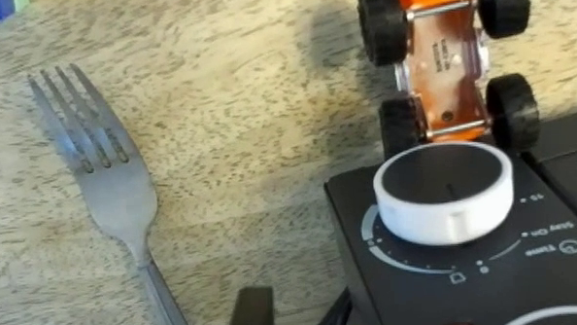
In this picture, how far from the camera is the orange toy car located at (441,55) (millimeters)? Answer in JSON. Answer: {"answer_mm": 246}
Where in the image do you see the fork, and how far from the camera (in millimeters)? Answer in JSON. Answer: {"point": [120, 181], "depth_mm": 278}
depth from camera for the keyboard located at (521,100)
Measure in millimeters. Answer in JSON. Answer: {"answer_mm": null}
